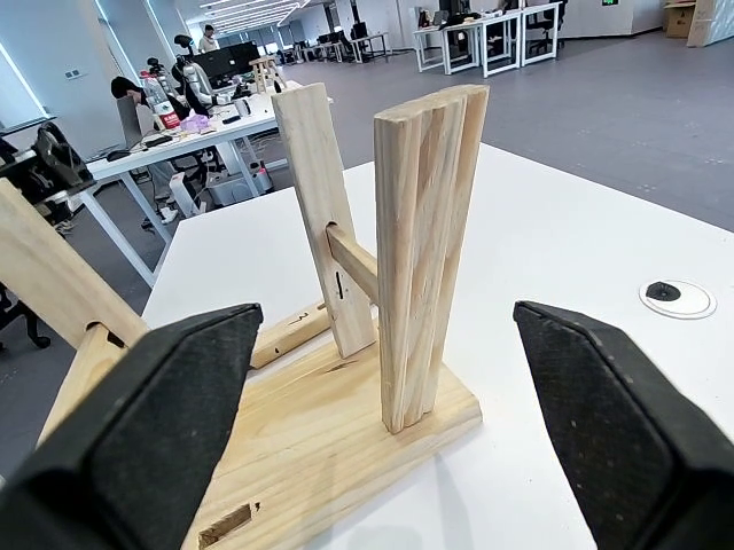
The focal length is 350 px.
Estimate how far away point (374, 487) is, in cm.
24.0
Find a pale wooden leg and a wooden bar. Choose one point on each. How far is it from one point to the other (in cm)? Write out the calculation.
Pale wooden leg: pixel (302, 109), depth: about 18.7 cm
Wooden bar: pixel (360, 264), depth: about 19.3 cm
Difference in the image plane: about 8.8 cm
Depth difference = 19.3 - 18.7 = 0.6 cm
Straight-line distance = sqrt(difference in the image plane^2 + depth difference^2) = sqrt(8.8^2 + 0.6^2) = 8.8 cm
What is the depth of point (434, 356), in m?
0.199
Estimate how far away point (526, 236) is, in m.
0.463
